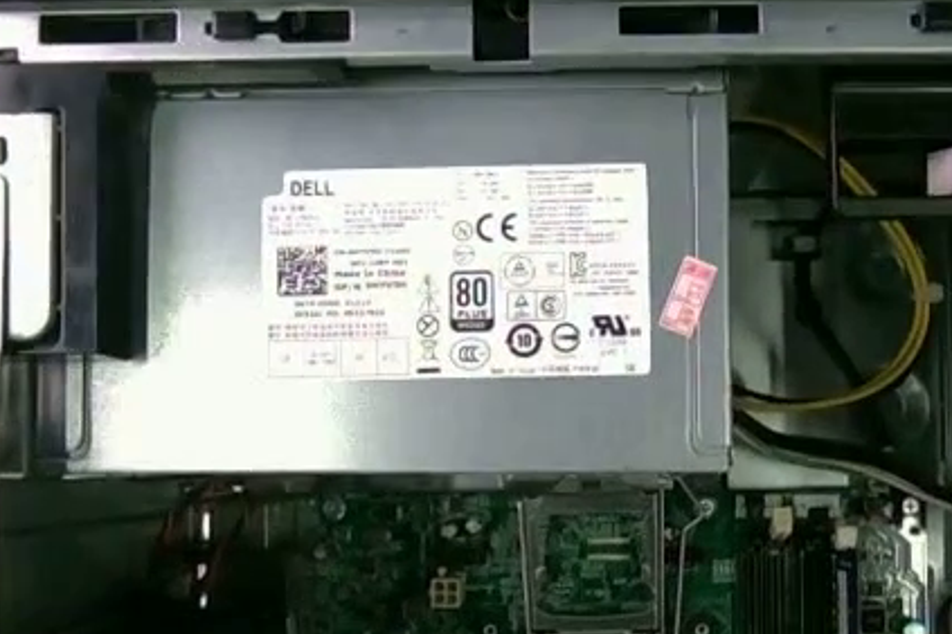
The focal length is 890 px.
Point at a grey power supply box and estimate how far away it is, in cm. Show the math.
Location: (417, 275)
Opposite edges: (150, 280), (722, 272)
Apparent size = √((722 - 150)² + (280 - 272)²) = 572 px
Physical size ≈ 11.5 cm
Depth = focal length × physical size / apparent size = 890 × 11.5 / 572 = 17.9 cm
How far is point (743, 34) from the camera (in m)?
0.17
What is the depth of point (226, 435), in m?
0.18
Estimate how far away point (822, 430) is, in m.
0.33
